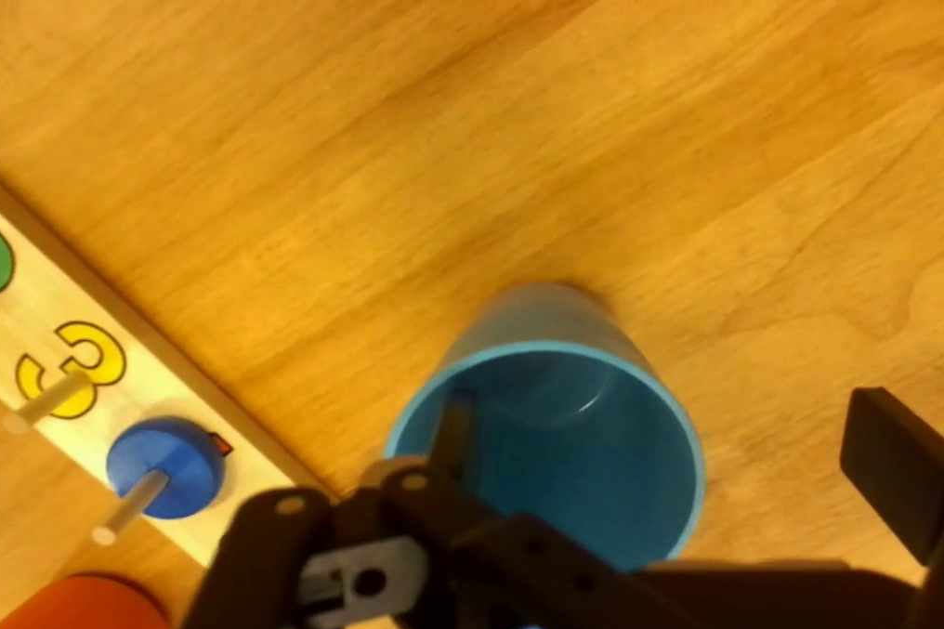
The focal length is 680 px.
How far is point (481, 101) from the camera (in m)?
0.21
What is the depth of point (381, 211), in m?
0.22
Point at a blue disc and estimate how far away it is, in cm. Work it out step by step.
Position in the image: (164, 467)
Endpoints: (116, 438), (217, 496)
Apparent size = sqrt((217 - 116)^2 + (496 - 438)^2) = 116 px
True size: about 3.8 cm
Distance = focal length * true size / apparent size = 680 * 3.8 / 116 = 22.3 cm
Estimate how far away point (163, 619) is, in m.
0.28
